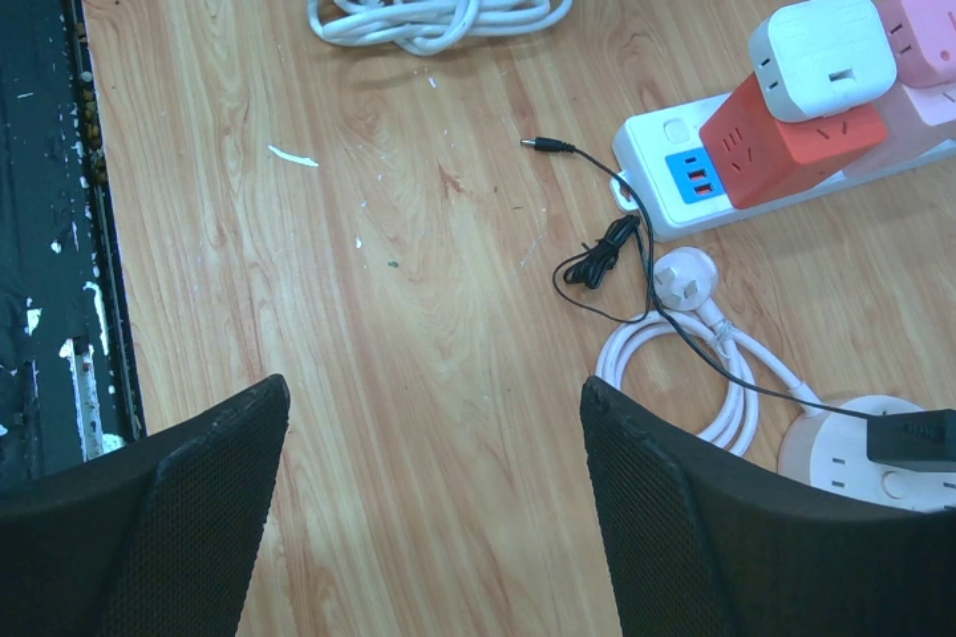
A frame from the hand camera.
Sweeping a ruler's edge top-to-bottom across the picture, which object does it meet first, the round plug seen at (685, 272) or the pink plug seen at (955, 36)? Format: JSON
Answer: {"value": "the pink plug"}
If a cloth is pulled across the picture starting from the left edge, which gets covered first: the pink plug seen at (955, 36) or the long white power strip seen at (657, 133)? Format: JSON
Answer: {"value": "the long white power strip"}
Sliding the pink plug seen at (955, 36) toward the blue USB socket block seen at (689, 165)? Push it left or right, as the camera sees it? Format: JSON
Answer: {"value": "left"}
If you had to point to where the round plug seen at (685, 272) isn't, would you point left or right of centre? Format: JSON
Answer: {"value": "left"}
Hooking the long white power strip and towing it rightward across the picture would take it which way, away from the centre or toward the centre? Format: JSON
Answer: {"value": "away from the centre"}
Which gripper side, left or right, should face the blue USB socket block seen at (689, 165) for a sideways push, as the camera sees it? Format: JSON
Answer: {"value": "right"}
